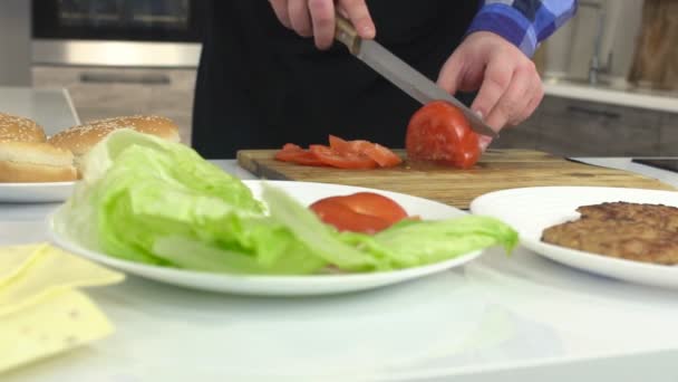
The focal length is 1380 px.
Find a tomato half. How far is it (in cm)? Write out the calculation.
Location: (359, 212)
Endpoints: (310, 208), (406, 213)
Size in the image = √((406 − 310)² + (213 − 208)²) = 96 px
Real size ≈ 6.0 cm
Distance from the camera = focal length × real size ÷ size in the image = 1380 × 6.0 ÷ 96 = 86.2 cm
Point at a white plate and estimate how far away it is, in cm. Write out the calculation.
Location: (286, 282)
Endpoints: (58, 245), (480, 251)
Size in the image = √((480 − 58)² + (251 − 245)²) = 422 px
Real size ≈ 23.3 cm
Distance from the camera = focal length × real size ÷ size in the image = 1380 × 23.3 ÷ 422 = 76.2 cm
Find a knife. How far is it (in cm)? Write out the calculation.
Location: (402, 73)
Endpoints: (336, 28), (496, 136)
Size in the image = √((496 − 336)² + (136 − 28)²) = 193 px
Real size ≈ 19.4 cm
Distance from the camera = focal length × real size ÷ size in the image = 1380 × 19.4 ÷ 193 = 138.7 cm
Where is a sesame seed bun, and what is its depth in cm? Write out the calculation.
Location: (107, 126)
Endpoints: (47, 141), (175, 124)
Size in the image = √((175 − 47)² + (141 − 124)²) = 129 px
Real size ≈ 11.2 cm
Distance from the camera = focal length × real size ÷ size in the image = 1380 × 11.2 ÷ 129 = 119.8 cm
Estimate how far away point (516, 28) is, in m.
1.666
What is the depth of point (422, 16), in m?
1.819
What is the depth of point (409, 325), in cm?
77.7
